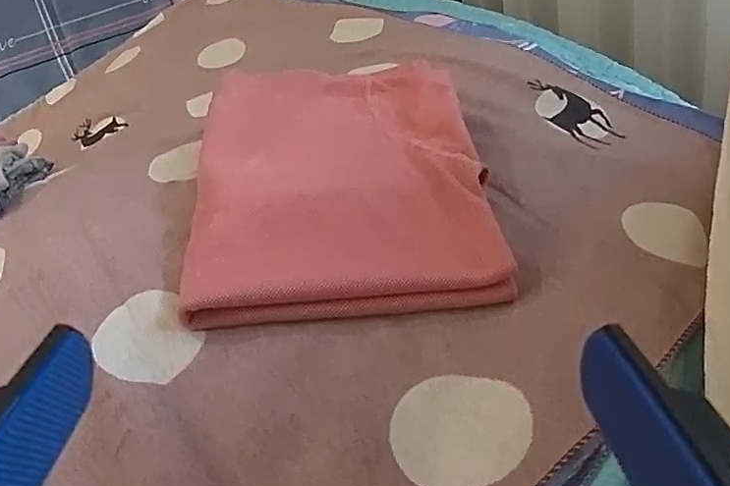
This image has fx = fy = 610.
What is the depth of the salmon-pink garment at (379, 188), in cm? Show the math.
True size ≈ 18.1 cm
Opposite edges: (197, 203), (485, 180)
Apparent size = √((485 - 197)² + (203 - 180)²) = 289 px
Distance from the camera = focal length × true size / apparent size = 610 × 18.1 / 289 = 38.2 cm
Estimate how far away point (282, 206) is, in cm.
36.4
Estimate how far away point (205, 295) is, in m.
0.318
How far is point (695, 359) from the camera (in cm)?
26.7
